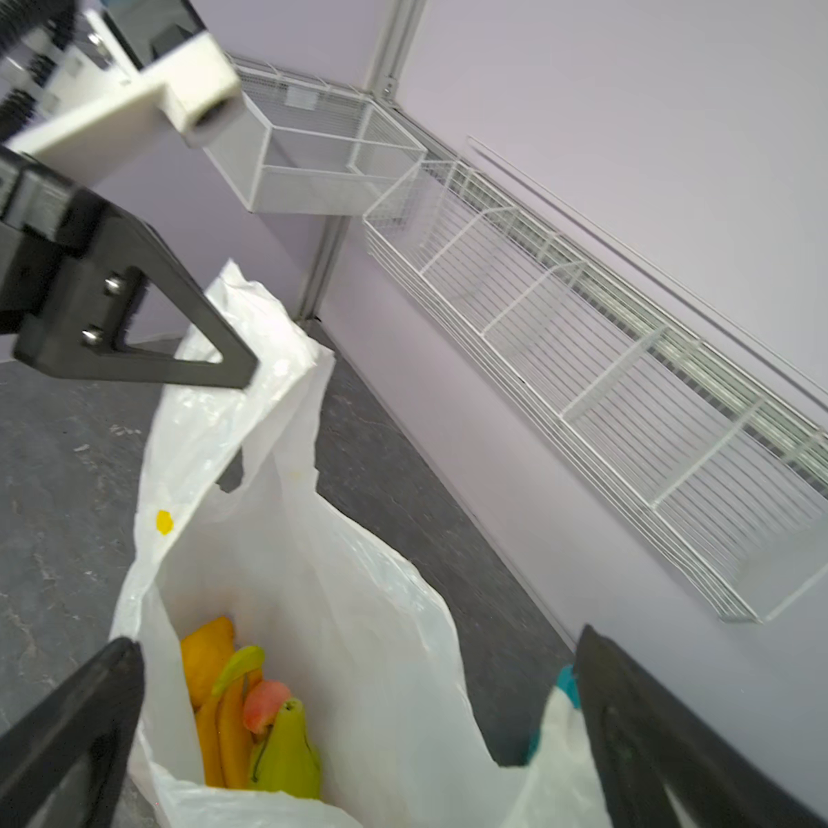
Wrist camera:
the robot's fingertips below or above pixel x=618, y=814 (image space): above
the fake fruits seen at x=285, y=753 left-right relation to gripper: left
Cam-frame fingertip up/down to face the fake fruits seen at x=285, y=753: down
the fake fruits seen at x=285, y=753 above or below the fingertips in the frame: below
